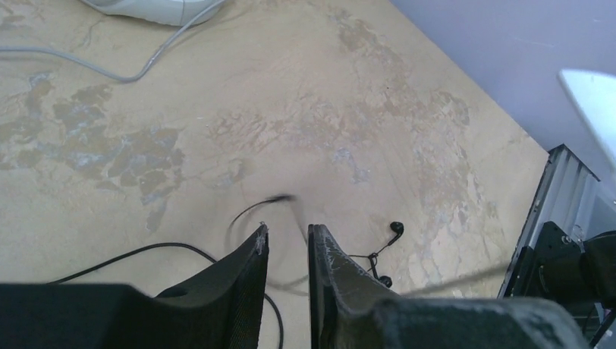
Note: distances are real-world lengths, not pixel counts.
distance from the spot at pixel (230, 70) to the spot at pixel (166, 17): 9.2 centimetres
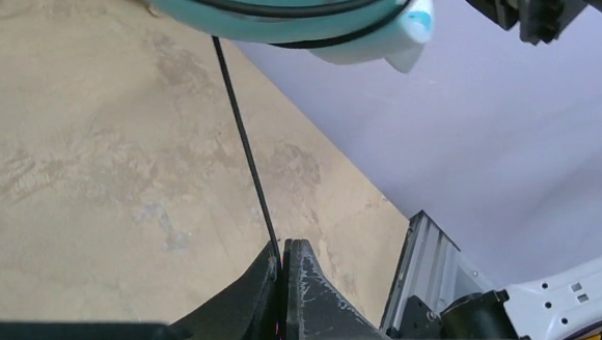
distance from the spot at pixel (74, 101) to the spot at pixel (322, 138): 37.0 centimetres
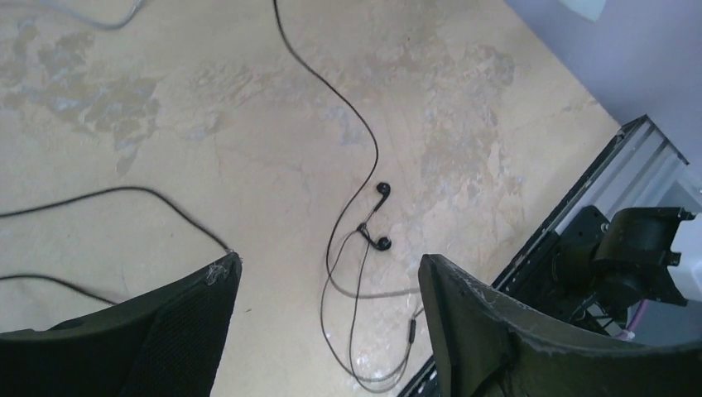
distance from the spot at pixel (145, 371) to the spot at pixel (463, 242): 39.7 centimetres
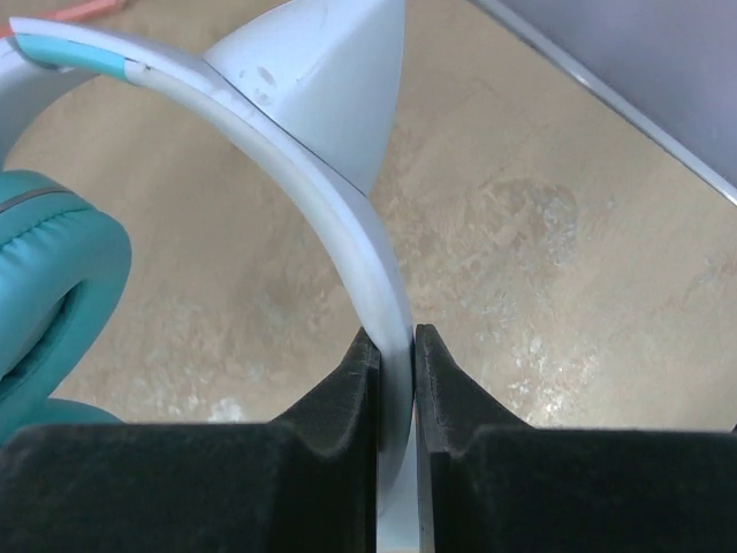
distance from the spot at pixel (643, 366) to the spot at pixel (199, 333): 31.3 centimetres
